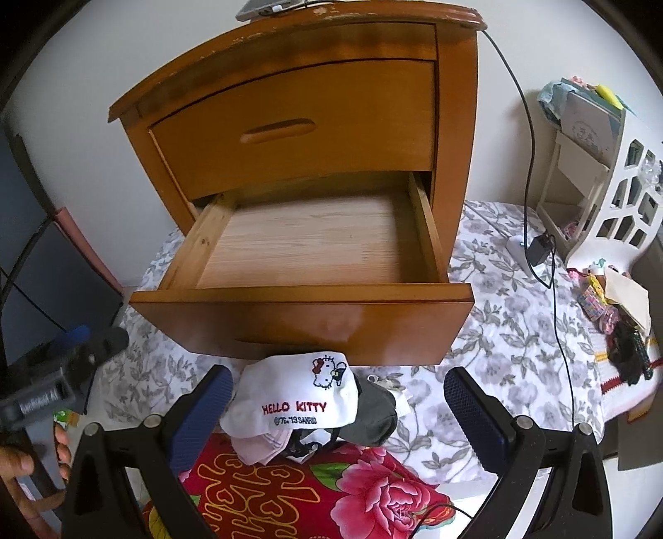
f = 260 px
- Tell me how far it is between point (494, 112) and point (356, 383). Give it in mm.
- 697 mm
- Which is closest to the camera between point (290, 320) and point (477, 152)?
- Point (290, 320)
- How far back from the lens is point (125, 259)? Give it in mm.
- 1085 mm
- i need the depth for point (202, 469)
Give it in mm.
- 204 mm
